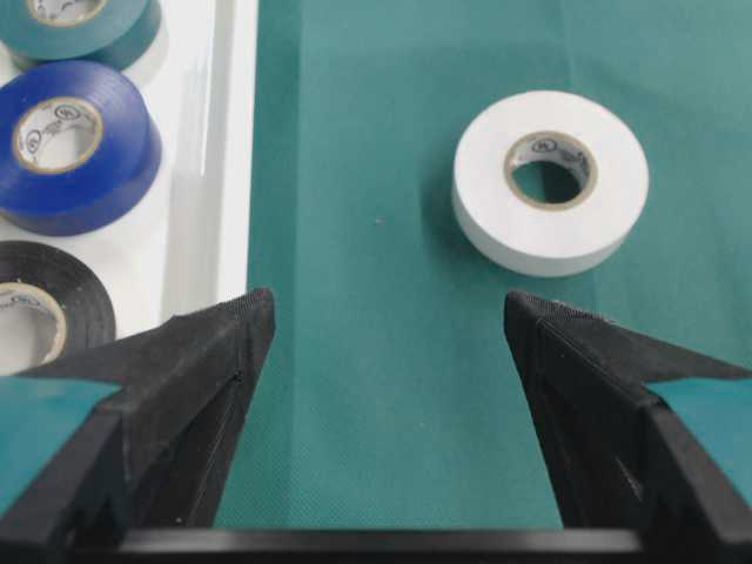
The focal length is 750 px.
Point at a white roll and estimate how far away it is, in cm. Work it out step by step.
Position in the image: (534, 237)
Opposite edges: (454, 184), (648, 184)
Span in pixels = 648 − 454 = 194 px
True span ≈ 7.5 cm
Distance = focal length × true span ÷ span in pixels = 750 × 7.5 ÷ 194 = 29.0 cm
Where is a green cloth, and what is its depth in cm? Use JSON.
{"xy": [390, 417], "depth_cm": 27.6}
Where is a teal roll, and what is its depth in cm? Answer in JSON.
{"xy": [108, 32], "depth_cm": 33.0}
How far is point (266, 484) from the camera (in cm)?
26.8
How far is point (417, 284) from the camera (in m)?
0.297
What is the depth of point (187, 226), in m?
0.308
